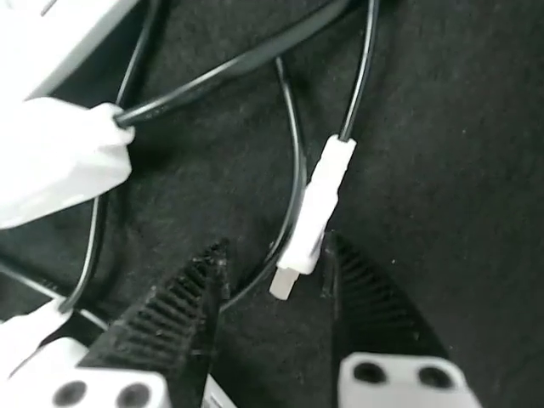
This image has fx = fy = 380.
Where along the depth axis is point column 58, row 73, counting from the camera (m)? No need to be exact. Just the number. 0.11
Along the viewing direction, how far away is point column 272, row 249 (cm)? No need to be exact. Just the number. 13
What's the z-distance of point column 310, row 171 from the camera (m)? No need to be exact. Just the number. 0.12
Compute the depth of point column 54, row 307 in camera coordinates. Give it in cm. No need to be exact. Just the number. 13
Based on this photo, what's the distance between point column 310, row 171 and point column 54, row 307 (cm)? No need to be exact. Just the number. 10
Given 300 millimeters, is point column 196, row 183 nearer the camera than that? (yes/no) Yes.
